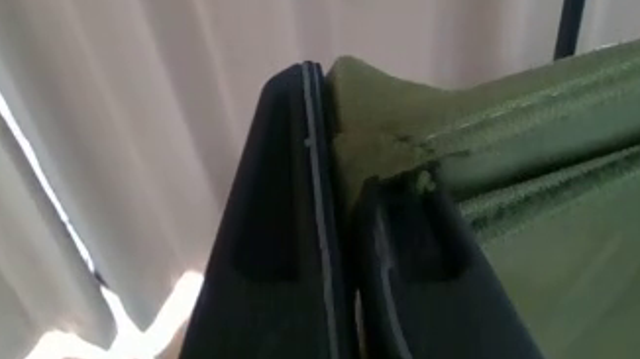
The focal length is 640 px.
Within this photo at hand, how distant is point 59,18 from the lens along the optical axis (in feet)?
2.444

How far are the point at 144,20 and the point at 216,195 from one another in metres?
0.342

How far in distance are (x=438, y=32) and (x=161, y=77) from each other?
43.4 cm

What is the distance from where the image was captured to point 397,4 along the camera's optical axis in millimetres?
934

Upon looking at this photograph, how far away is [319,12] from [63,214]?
0.479 m

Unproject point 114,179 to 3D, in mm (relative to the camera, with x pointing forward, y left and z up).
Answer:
(944, 308, 1)

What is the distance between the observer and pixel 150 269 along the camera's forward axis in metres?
1.103

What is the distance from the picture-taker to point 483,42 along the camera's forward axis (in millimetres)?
1055

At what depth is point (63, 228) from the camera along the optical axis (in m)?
0.962

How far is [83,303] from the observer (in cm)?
108.2

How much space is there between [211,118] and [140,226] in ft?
0.757

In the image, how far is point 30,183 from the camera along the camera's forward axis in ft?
2.902

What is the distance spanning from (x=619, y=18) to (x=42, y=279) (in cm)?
109.6

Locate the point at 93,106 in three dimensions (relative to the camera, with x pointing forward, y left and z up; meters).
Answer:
(0.848, 0.310, 0.099)

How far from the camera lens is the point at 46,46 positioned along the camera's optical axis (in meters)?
0.759

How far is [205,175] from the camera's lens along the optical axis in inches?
39.66

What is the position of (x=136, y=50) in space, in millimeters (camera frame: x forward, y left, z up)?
(815, 242, 170)
